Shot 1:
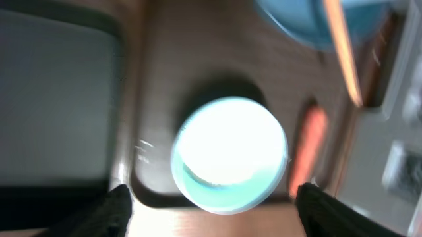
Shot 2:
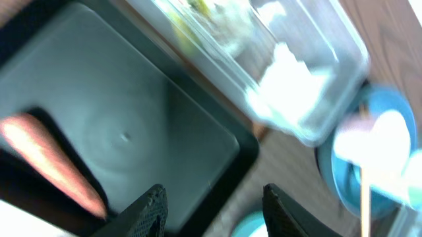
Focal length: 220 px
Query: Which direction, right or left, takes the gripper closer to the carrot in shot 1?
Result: right
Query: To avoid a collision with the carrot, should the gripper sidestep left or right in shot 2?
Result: right
